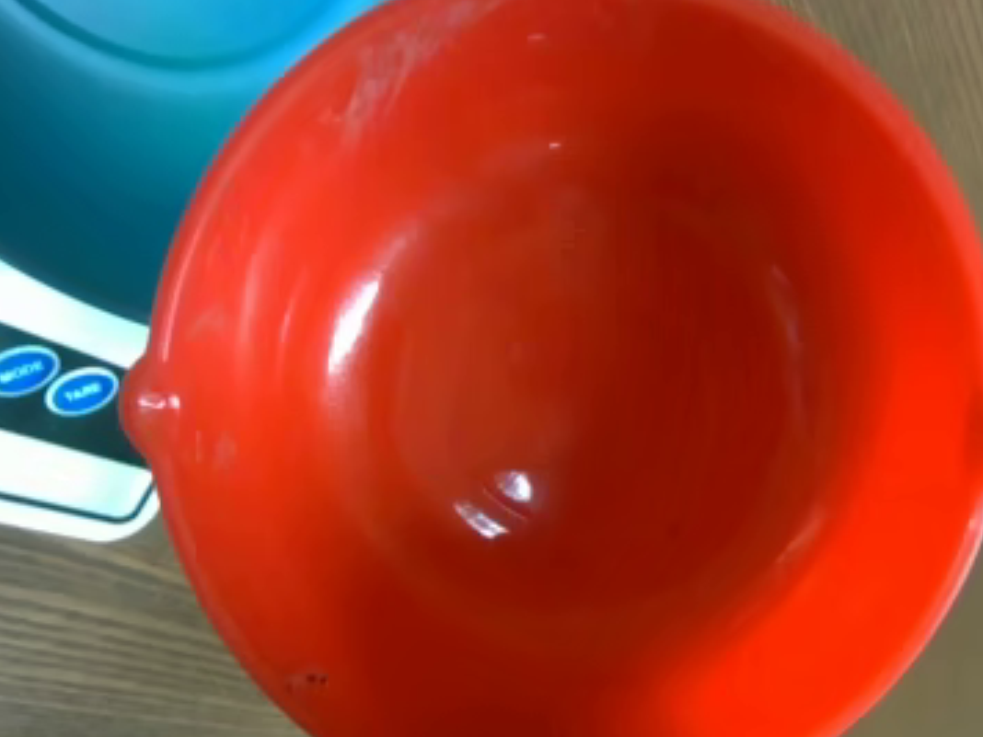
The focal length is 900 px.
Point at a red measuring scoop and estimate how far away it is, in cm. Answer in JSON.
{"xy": [584, 418], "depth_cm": 9.8}
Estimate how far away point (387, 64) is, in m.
0.082
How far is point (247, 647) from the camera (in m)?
0.076
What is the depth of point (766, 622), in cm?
9.0
